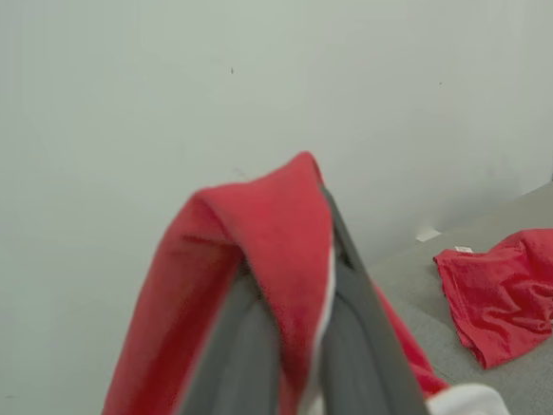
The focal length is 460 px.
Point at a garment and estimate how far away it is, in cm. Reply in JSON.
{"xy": [533, 286], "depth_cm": 51.0}
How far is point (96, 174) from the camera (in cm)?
58.3
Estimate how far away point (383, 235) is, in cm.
105.7
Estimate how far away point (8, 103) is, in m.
0.497
